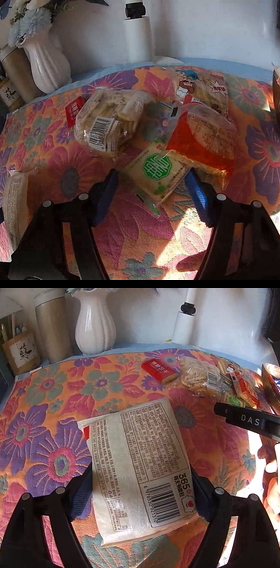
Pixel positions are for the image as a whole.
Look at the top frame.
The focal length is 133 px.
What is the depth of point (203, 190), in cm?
8.4
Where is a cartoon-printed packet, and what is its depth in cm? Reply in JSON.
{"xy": [202, 88], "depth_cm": 13.2}
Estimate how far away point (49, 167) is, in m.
0.136
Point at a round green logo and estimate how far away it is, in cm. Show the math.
Location: (157, 170)
Opposite edges: (144, 162), (169, 171)
Size in the image = √((169 - 144)² + (171 - 162)²) = 27 px
Physical size ≈ 2.3 cm
Distance from the camera = focal length · physical size / size in the image = 133 · 2.3 / 27 = 11.3 cm
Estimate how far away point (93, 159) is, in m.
0.139
